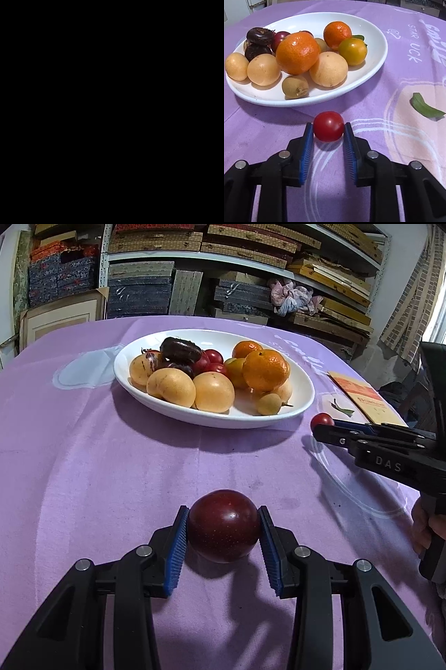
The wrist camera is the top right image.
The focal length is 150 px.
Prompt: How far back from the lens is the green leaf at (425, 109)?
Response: 142 millimeters.

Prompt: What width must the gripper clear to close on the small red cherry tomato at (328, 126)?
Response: 27 millimeters.

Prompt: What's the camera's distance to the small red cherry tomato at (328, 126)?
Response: 116 millimeters.

